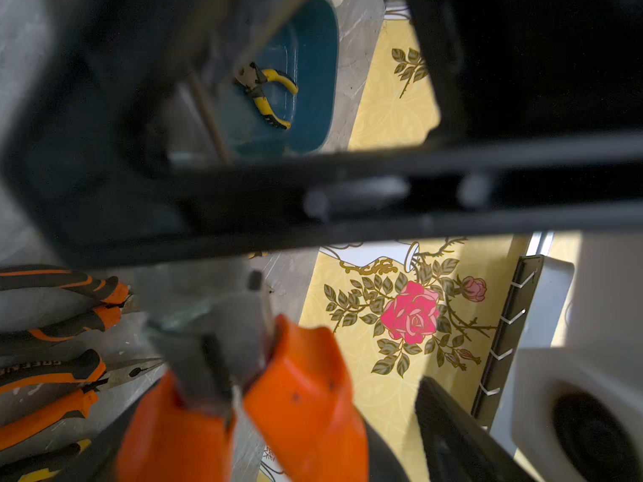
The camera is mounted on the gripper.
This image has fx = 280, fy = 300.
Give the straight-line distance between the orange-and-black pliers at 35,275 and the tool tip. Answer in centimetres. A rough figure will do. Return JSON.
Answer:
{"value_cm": 21}
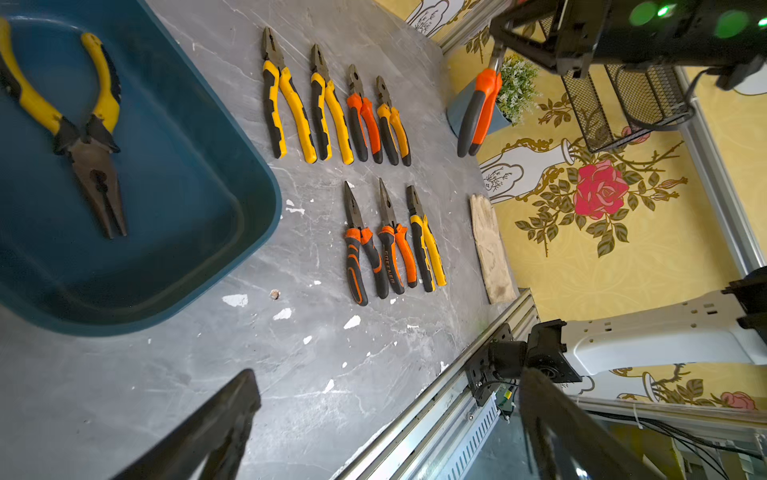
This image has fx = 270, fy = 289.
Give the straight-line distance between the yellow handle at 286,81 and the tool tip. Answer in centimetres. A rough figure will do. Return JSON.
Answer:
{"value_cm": 36}
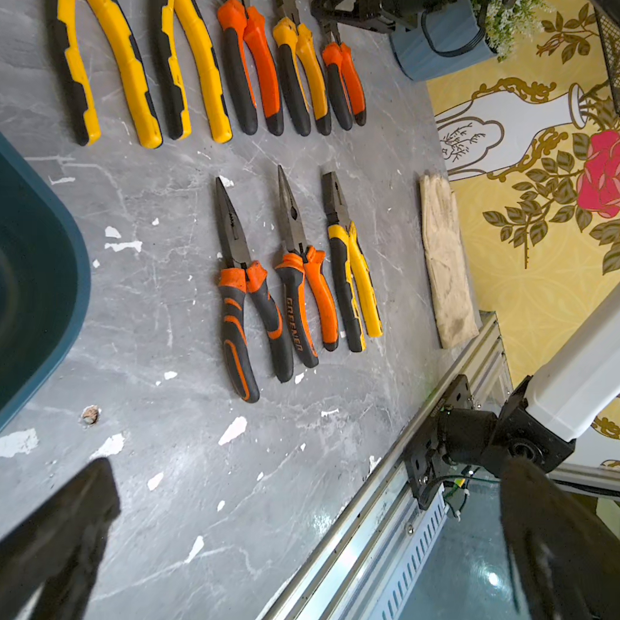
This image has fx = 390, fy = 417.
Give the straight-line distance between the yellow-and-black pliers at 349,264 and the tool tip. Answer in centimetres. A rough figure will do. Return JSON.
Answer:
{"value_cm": 32}
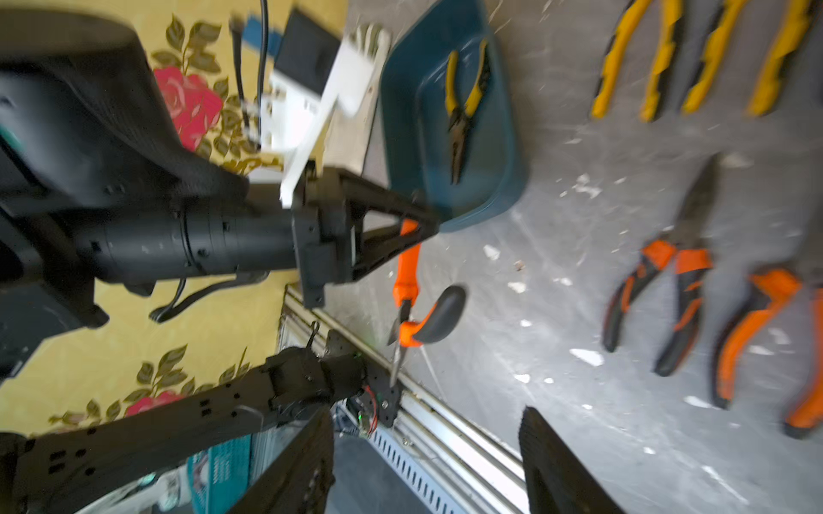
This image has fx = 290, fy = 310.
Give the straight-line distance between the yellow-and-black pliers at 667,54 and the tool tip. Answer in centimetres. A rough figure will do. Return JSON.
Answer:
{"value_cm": 32}
